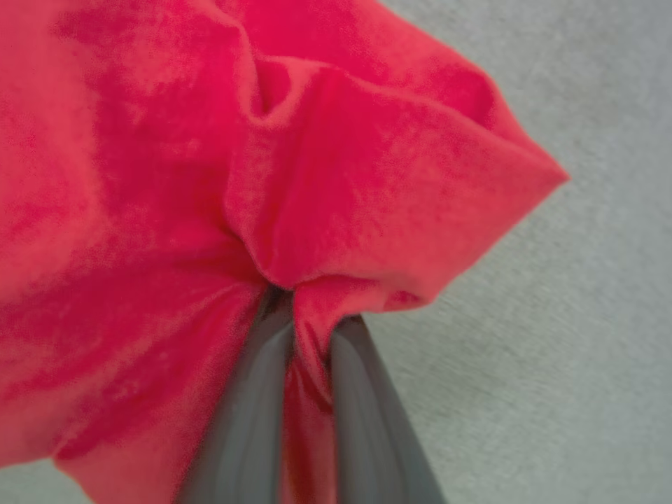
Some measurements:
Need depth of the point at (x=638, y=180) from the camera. ~15.5 cm.
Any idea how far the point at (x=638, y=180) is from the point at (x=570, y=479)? ~14.7 cm.
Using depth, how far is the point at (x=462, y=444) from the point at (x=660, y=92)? ~17.6 cm.
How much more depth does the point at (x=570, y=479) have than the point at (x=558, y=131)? ~4.2 cm.
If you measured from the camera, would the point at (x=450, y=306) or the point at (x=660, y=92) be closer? The point at (x=450, y=306).
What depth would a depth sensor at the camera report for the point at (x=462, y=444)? ~15.0 cm.
